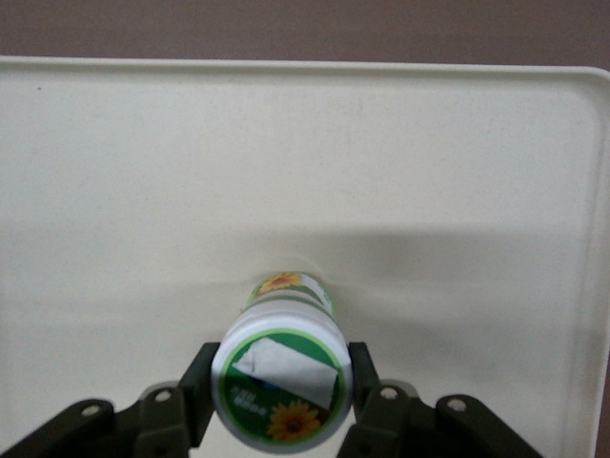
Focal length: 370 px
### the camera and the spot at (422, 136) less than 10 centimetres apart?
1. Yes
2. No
2

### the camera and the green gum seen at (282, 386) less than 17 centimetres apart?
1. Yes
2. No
1

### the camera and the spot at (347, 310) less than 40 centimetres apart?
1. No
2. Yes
2

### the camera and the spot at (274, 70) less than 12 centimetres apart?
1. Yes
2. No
2

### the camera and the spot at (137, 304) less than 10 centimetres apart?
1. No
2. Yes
1

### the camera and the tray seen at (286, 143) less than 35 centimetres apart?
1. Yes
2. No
1

